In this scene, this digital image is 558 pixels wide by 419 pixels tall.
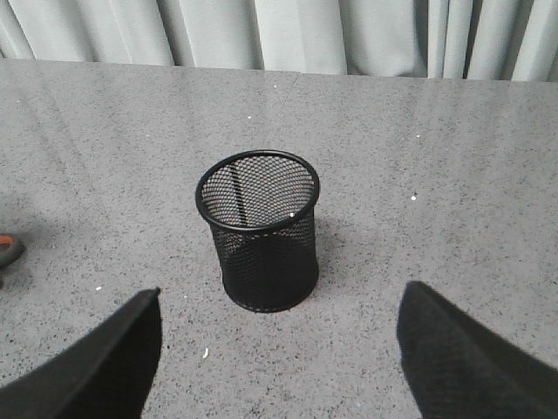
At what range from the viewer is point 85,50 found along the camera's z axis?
0.744 meters

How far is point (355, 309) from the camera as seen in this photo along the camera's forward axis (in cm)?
33.3

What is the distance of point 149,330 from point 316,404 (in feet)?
0.704

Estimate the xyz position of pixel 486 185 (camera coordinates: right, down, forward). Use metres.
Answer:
(0.203, -0.015, 0.428)

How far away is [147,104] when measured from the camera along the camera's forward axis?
0.613 meters

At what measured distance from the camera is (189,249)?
395mm

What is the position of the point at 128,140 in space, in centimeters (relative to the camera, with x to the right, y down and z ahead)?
(-19.6, -7.7, 54.6)

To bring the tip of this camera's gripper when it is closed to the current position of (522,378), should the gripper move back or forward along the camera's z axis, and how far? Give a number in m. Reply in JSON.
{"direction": "back", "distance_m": 0.048}

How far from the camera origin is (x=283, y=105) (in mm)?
583

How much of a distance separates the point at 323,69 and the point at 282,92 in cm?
8.5

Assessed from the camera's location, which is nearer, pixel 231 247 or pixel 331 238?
pixel 231 247

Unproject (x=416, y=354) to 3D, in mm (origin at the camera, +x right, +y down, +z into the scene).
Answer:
(32, 37, 103)

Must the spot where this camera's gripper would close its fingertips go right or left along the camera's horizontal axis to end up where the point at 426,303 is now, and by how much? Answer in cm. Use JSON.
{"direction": "right", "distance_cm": 3.2}

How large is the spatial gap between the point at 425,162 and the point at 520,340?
21.3 cm

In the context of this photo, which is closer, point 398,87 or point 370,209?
point 370,209

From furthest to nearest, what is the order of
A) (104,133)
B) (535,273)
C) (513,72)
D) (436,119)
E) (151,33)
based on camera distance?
(151,33) → (513,72) → (104,133) → (436,119) → (535,273)

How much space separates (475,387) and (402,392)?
0.758ft

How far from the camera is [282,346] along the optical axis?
31.4 cm

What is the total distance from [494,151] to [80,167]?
472mm

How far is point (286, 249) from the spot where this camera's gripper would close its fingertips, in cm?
18.0

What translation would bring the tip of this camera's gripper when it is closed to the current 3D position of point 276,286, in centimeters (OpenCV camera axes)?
(-0.5, 3.4, 20.6)

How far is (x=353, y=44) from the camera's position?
0.642m

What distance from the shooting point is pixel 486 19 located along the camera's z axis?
0.578 meters

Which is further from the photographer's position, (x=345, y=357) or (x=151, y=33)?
(x=151, y=33)

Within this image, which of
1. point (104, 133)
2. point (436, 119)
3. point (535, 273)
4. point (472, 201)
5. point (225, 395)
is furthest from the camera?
point (104, 133)

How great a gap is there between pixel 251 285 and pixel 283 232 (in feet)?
0.205

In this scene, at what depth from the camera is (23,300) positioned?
36.5 cm
